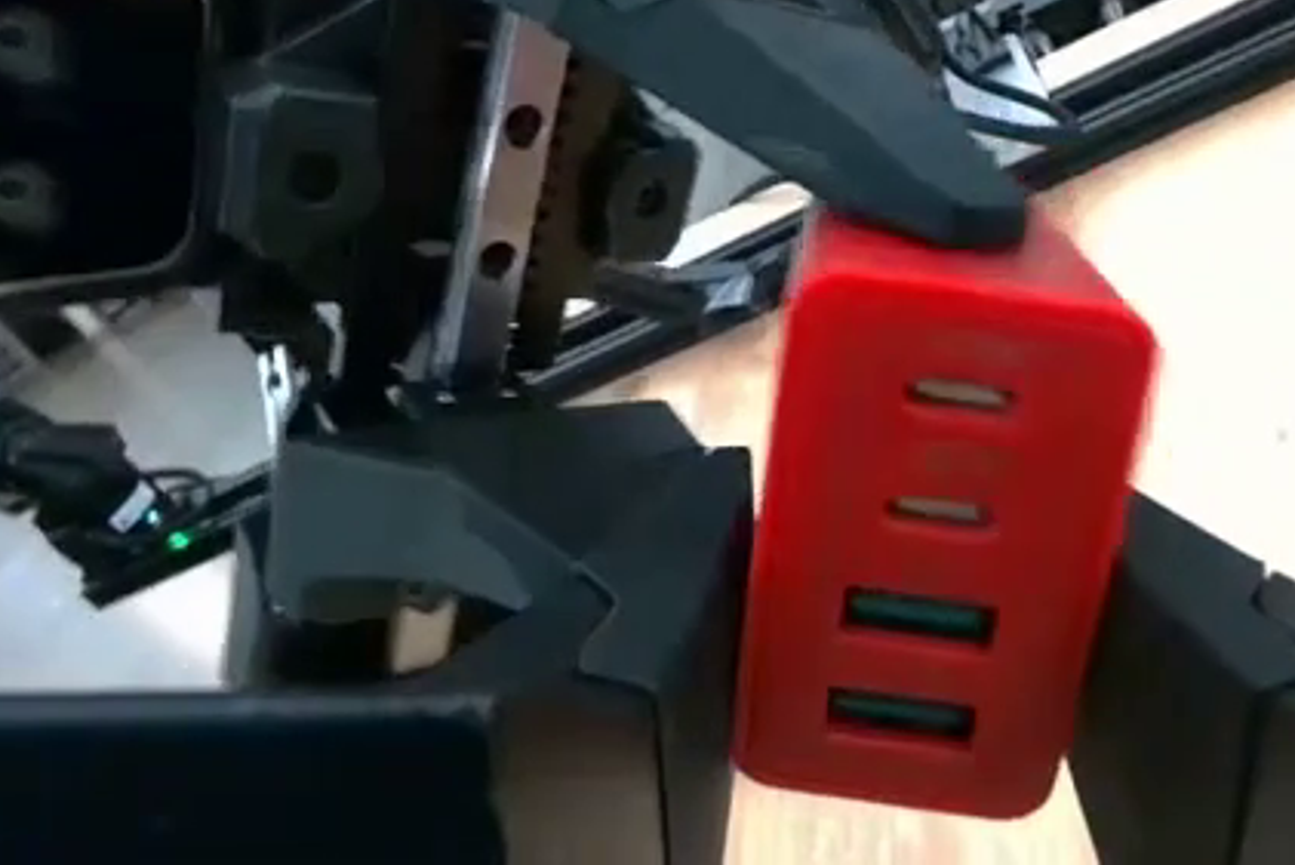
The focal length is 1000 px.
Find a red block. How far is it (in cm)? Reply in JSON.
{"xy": [948, 531], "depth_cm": 7.6}
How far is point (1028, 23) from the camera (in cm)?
203.7
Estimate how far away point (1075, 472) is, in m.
0.07
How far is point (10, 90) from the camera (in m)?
0.12
